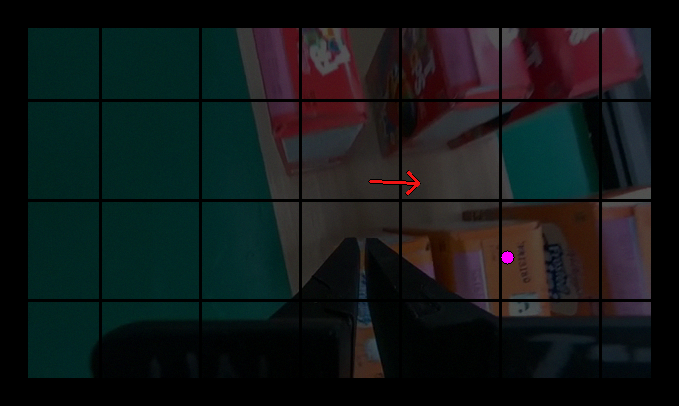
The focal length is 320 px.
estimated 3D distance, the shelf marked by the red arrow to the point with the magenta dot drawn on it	13.2 centimetres
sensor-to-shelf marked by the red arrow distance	25.9 centimetres
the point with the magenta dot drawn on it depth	13.3 centimetres
